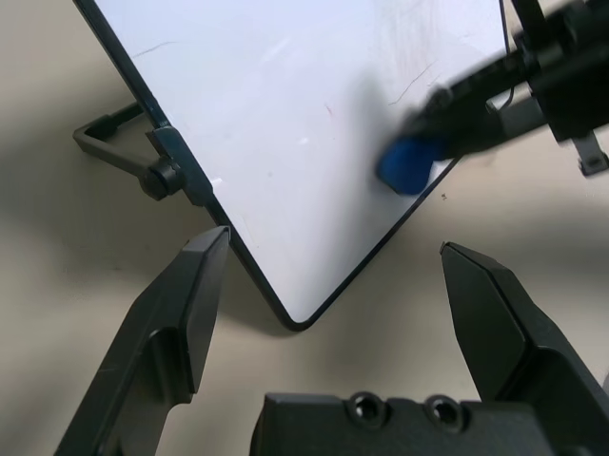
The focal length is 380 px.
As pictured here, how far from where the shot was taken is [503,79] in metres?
0.190

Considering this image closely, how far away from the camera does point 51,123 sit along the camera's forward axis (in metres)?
0.200

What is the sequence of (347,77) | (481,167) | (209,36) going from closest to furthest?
(209,36)
(347,77)
(481,167)

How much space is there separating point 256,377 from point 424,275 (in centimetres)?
11.4

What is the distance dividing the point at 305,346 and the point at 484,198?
0.166 metres

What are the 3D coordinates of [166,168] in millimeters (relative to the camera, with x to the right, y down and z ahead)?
(-47, -21, 128)

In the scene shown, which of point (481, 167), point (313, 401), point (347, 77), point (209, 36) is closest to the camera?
point (313, 401)

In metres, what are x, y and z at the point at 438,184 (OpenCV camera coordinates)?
(0.093, -0.031, 0.261)

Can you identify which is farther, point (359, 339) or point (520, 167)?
point (520, 167)

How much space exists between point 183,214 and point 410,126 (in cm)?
14.4

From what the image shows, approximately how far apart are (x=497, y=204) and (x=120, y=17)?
0.246m

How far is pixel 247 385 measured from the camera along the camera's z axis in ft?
0.590

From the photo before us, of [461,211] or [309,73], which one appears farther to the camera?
[461,211]

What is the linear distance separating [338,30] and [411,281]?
0.464 feet

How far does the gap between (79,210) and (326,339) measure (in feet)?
0.463

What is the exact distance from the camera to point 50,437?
5.79 inches

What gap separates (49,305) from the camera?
16.7cm

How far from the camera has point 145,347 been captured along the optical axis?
7.2 centimetres

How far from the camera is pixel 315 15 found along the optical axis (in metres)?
0.169

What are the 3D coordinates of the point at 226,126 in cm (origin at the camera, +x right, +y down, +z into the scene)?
(-3.0, -4.0, 14.5)

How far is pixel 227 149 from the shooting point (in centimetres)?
14.6

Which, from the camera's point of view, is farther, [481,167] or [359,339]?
[481,167]

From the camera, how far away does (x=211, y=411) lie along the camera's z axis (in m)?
0.172
